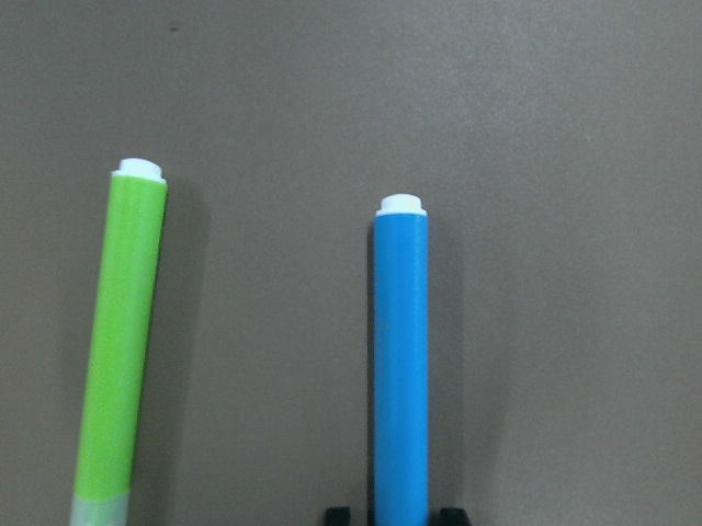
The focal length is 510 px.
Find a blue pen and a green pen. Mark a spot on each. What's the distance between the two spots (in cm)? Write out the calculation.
Blue pen: at (400, 236), depth ≈ 13.6 cm
Green pen: at (137, 186), depth ≈ 14.4 cm
Difference across the image ≈ 7.5 cm
Depth difference = 14.4 - 13.6 = 0.8 cm
Distance = √(difference across the image² + depth difference²) = √(7.5² + 0.8²) = 7.5 cm
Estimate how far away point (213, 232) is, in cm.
15.6
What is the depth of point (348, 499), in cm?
15.2
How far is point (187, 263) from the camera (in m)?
0.15
